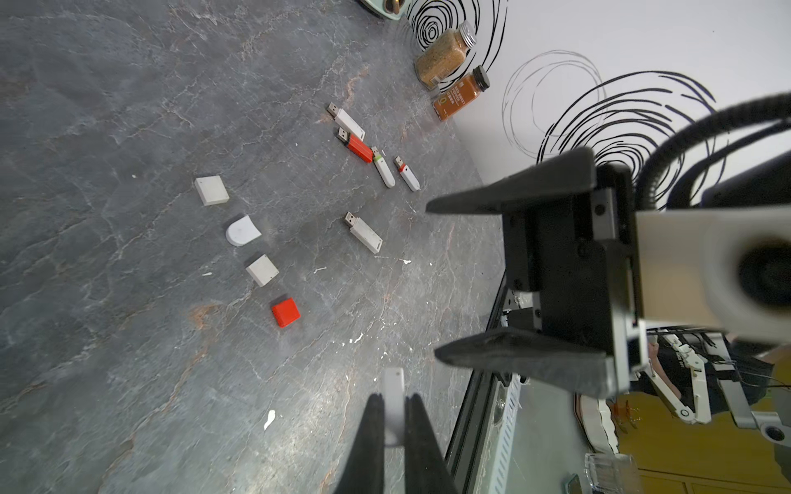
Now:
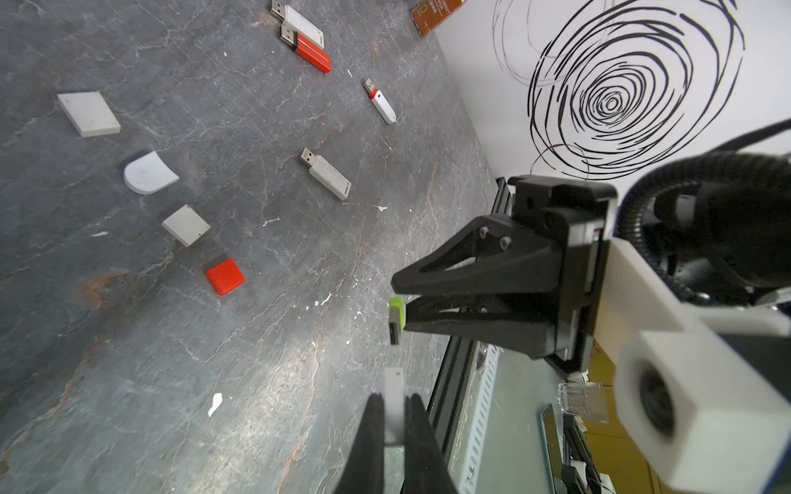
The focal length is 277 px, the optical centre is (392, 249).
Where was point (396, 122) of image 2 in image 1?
[419, 190]
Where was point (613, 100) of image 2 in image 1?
hidden
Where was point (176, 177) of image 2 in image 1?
[259, 233]
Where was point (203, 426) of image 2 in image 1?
[259, 437]
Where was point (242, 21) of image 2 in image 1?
[309, 120]
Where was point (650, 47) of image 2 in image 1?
[642, 129]
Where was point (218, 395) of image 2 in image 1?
[272, 412]
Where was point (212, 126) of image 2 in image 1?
[284, 196]
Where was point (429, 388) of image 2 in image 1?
[447, 436]
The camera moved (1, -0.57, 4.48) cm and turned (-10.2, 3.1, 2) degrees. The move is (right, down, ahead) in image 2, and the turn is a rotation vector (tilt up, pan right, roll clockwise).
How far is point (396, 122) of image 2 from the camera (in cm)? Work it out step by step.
Match in image 1: (419, 190)
Lens distortion: small, but non-square pixels can throw off triangulation
Depth by eye ≈ 37.3 cm
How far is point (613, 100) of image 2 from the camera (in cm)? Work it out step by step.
Match in image 1: hidden, so can't triangulate
Depth by eye ≈ 53.9 cm
